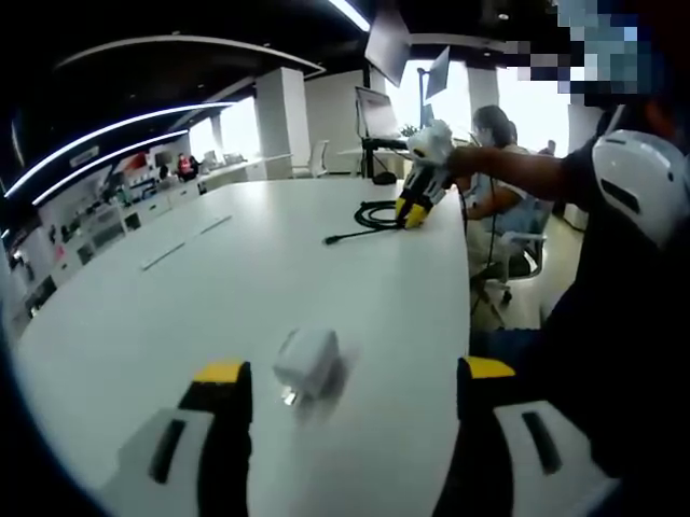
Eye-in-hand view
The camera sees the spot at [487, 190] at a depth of 87.2 cm.
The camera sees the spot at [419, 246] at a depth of 34.4 cm.
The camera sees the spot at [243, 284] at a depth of 28.8 cm.
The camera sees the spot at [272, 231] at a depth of 44.5 cm.
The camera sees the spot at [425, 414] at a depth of 13.1 cm.
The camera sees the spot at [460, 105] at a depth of 324.8 cm.
